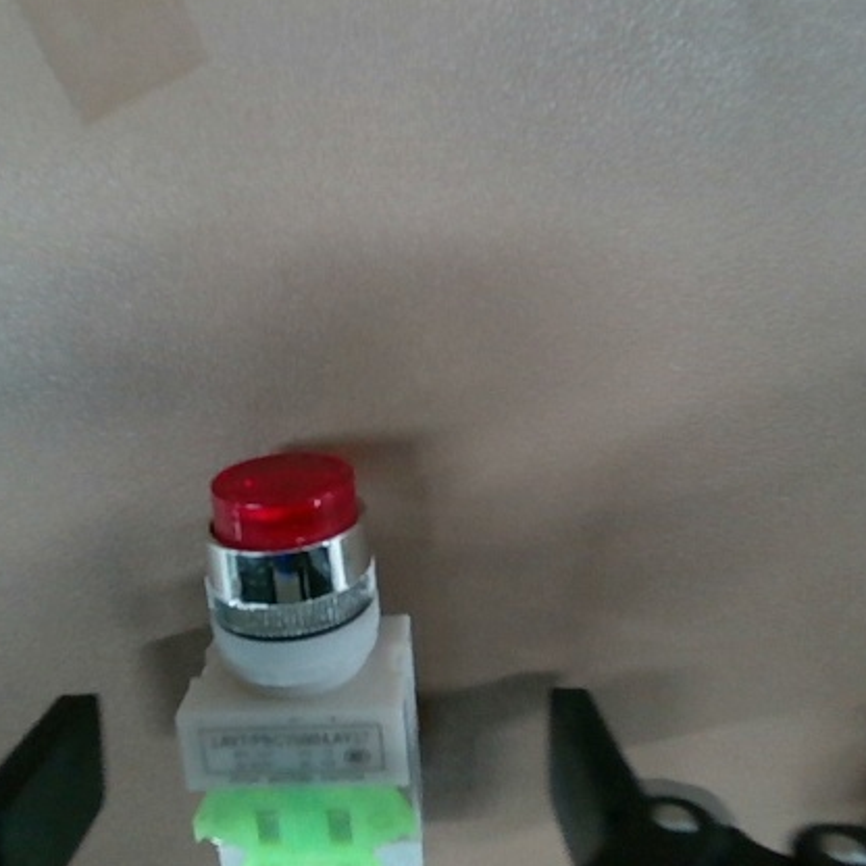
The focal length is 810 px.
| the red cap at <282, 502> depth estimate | 121 millimetres |
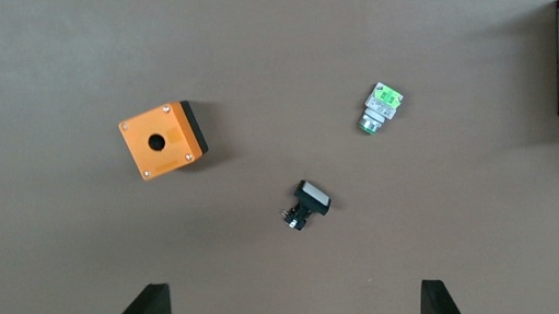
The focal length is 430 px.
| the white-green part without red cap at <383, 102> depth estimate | 542 millimetres |
